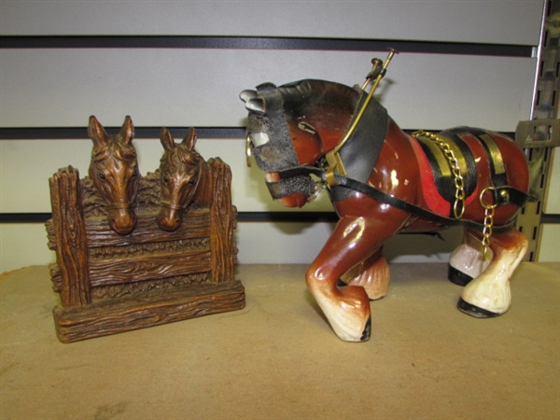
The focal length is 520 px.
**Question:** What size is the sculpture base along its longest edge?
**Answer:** approx. 14.4 cm

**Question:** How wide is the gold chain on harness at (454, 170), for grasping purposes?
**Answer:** approx. 0.7 cm

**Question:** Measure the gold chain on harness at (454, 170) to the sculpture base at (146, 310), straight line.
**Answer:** approx. 25.3 cm

